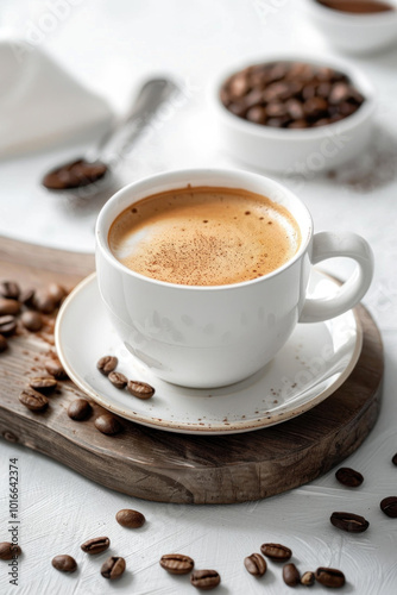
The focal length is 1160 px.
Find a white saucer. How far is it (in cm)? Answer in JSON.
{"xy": [207, 407], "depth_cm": 53.0}
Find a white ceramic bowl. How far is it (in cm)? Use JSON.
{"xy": [295, 142], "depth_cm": 70.2}
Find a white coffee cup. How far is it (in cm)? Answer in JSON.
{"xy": [229, 309], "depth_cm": 50.5}
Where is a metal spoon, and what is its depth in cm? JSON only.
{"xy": [111, 144], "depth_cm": 74.5}
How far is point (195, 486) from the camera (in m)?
0.515
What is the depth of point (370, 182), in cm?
71.9
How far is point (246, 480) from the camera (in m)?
0.516
